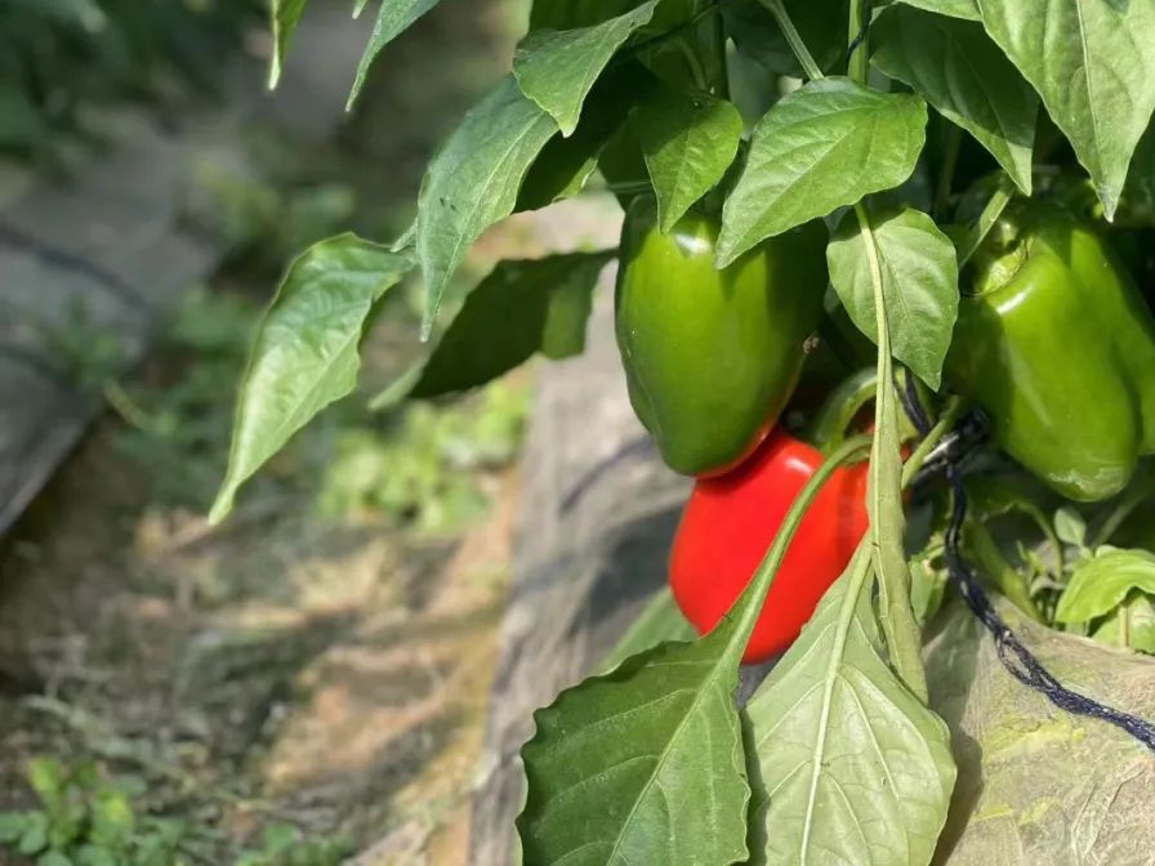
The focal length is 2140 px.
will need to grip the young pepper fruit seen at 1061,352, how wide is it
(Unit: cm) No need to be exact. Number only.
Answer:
6
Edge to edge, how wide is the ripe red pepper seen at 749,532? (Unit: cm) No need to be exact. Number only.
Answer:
8
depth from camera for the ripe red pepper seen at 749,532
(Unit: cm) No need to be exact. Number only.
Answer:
72
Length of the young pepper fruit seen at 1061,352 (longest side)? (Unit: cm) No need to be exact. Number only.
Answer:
10
